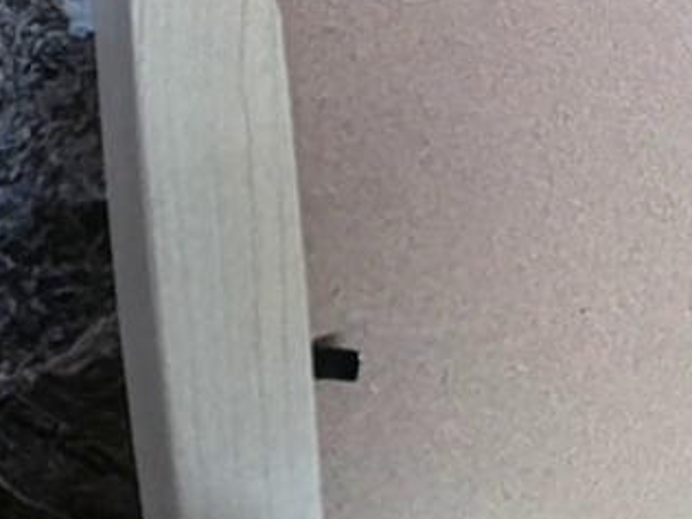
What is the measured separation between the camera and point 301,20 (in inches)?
4.12

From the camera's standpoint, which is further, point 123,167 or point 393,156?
point 393,156

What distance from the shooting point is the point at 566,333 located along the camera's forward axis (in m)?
0.126

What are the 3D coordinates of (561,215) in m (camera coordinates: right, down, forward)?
(0.037, -0.007, 0.126)

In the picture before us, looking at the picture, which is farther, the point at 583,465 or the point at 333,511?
the point at 583,465

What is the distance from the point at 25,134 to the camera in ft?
0.309

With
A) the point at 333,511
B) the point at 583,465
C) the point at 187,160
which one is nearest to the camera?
the point at 187,160

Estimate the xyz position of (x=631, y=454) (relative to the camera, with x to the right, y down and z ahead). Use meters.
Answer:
(0.055, 0.037, 0.135)

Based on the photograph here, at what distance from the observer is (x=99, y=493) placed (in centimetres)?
10.1

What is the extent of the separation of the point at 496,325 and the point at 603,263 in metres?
0.026

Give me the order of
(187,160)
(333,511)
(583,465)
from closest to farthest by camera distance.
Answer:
(187,160) < (333,511) < (583,465)

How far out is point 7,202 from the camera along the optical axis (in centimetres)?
9.3

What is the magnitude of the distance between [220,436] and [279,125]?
3.8cm

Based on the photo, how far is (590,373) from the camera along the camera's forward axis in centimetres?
12.9

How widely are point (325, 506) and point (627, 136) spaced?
0.279ft

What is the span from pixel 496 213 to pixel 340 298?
0.031 m

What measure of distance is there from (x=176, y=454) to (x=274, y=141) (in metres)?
0.039

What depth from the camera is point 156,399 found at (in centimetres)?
8.5

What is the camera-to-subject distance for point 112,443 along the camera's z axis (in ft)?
0.334

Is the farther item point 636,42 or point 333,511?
point 636,42

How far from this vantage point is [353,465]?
0.356 feet

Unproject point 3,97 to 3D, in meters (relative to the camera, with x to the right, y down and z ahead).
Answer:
(-0.046, -0.022, 0.092)

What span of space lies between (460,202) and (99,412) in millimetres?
63
